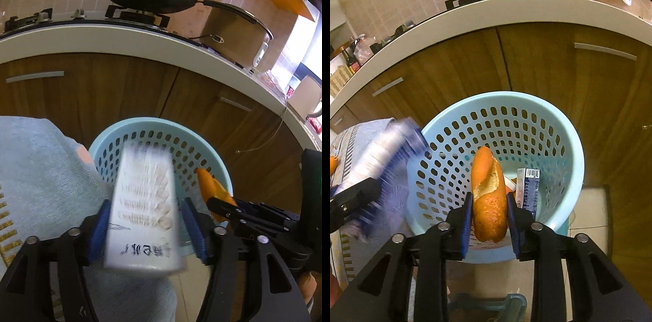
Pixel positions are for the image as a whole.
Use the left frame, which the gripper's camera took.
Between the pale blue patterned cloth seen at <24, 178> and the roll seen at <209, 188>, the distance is 22.3 cm.
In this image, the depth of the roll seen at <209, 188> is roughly 19.6 cm.
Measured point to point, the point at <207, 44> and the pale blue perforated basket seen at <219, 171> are 47.4 cm apart.
